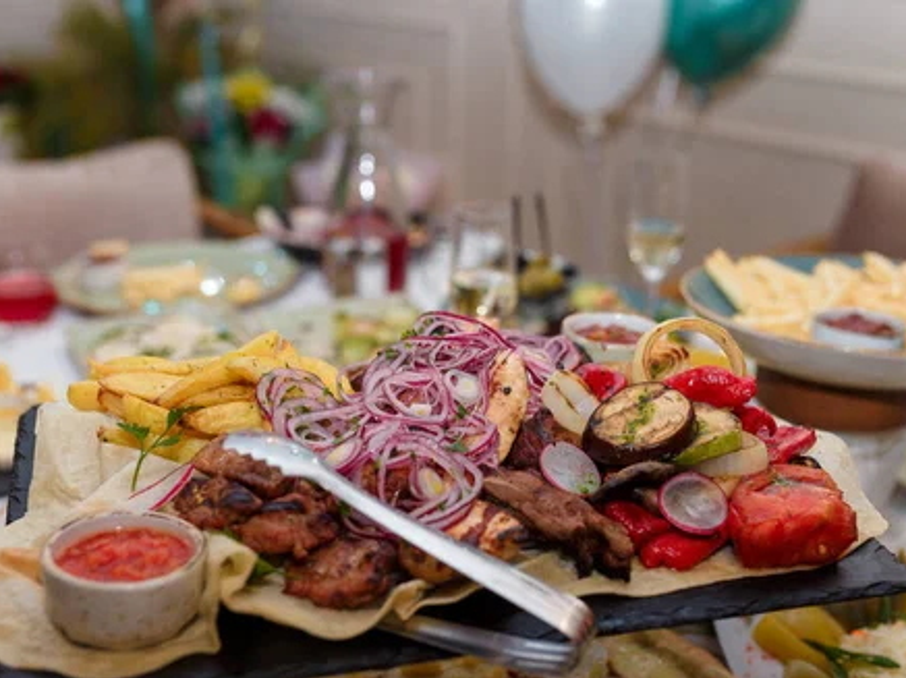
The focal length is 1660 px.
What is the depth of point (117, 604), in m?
0.754
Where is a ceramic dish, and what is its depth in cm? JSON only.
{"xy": [875, 365], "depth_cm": 108.9}
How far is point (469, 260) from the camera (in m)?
1.353
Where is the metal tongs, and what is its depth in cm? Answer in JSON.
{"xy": [457, 560], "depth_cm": 77.0}
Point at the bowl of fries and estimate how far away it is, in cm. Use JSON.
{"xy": [873, 289], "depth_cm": 125.6}
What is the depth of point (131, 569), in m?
0.777
